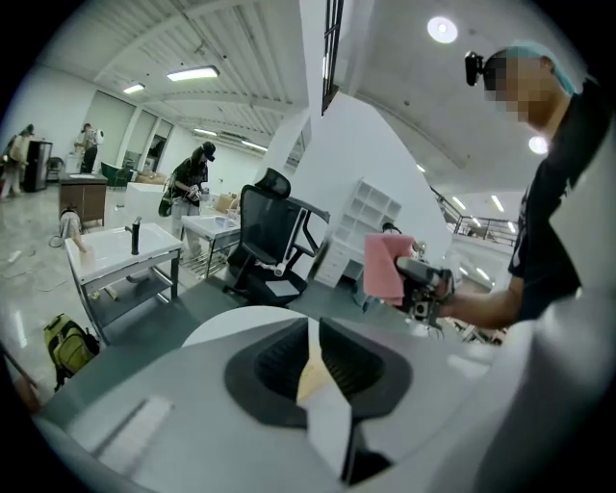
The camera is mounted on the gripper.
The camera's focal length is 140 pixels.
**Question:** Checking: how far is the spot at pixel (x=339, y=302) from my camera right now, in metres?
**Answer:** 2.10

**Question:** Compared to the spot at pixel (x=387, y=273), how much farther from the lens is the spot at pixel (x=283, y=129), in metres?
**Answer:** 1.47

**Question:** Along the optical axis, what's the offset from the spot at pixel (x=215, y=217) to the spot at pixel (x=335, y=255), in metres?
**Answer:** 0.74

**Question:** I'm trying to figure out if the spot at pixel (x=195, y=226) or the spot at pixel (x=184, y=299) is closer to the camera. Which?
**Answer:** spot at pixel (x=184, y=299)

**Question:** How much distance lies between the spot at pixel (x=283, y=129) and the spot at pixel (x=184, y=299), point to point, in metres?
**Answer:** 2.32

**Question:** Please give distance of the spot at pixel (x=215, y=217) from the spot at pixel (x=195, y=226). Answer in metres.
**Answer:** 0.49

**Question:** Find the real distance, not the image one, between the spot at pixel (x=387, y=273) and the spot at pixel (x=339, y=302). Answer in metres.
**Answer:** 2.07

